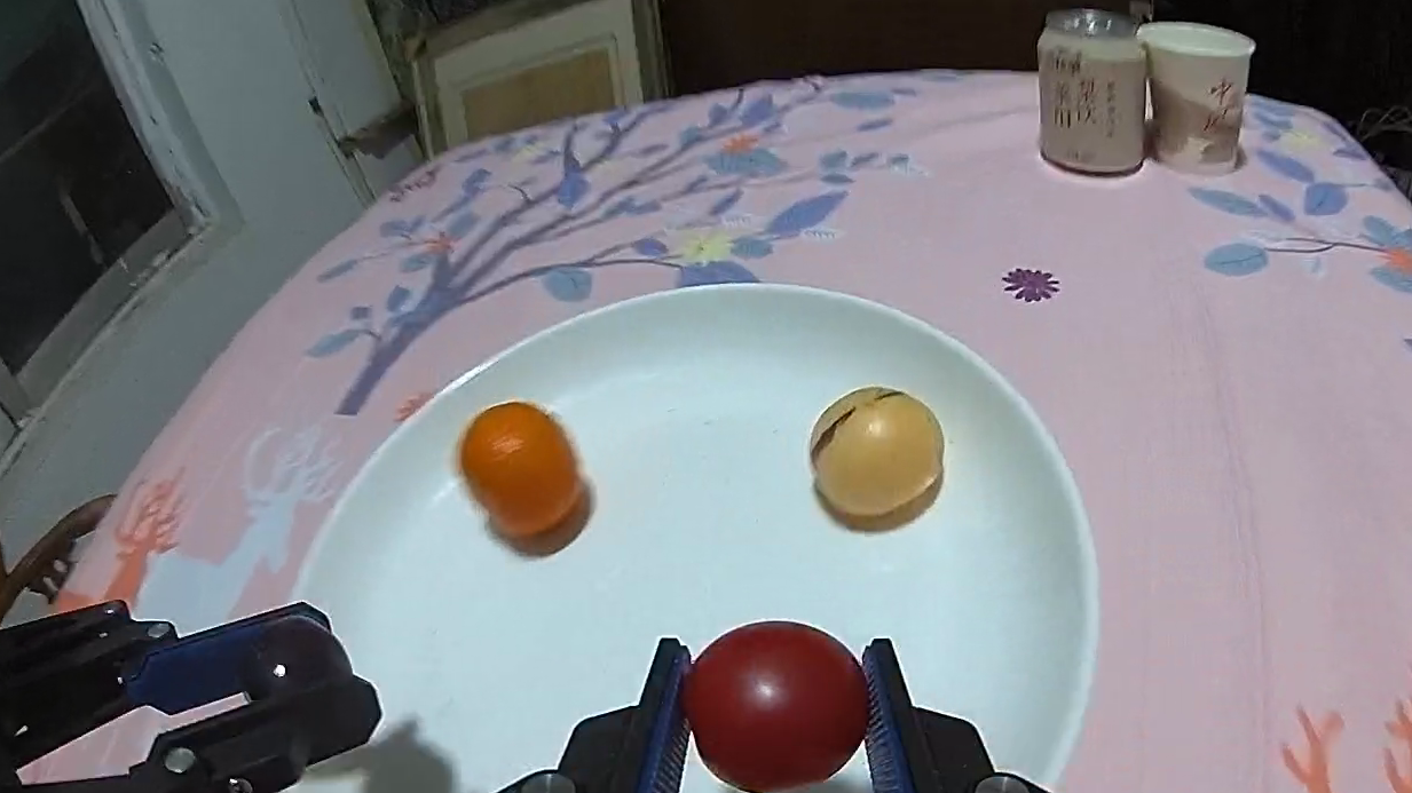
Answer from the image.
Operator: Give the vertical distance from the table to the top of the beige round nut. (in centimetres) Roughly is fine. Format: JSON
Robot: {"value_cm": 4}
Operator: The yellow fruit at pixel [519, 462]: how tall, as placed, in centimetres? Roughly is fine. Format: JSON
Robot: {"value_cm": 5}
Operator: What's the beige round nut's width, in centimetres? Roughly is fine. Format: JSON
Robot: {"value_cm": 4}
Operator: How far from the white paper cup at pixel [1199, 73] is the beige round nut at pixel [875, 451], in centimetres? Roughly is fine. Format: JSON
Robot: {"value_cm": 31}
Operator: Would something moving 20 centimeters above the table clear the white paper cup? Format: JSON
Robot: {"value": true}
